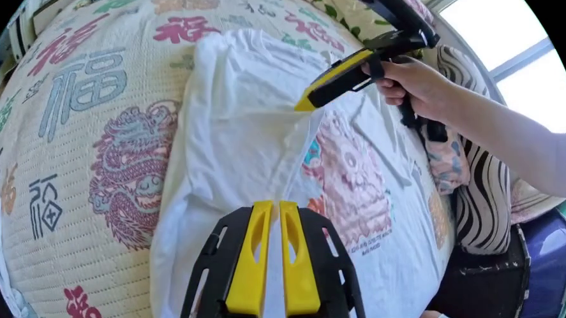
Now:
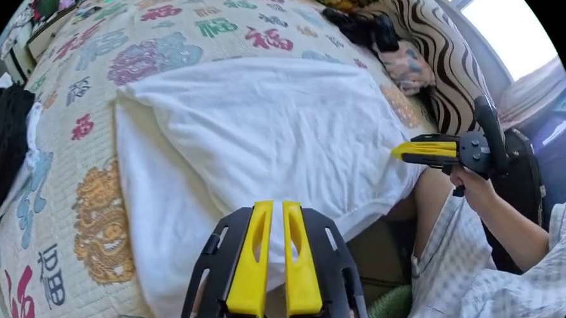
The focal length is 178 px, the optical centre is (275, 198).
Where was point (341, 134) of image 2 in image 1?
[397, 302]
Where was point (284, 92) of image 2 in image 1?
[369, 271]
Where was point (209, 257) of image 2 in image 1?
on the gripper
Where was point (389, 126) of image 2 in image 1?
[429, 262]
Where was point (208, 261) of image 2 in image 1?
on the gripper
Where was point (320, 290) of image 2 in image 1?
on the gripper
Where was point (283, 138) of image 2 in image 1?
out of view
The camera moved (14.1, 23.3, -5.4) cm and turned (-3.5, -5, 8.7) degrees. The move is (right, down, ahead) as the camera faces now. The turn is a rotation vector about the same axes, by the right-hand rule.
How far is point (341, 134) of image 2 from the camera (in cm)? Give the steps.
In image 1: (397, 302)
Lens distortion: too large to triangulate
Depth ≈ 27.5 cm
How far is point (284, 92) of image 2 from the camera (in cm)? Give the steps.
In image 1: (369, 271)
Lens distortion: too large to triangulate
Depth ≈ 25.5 cm
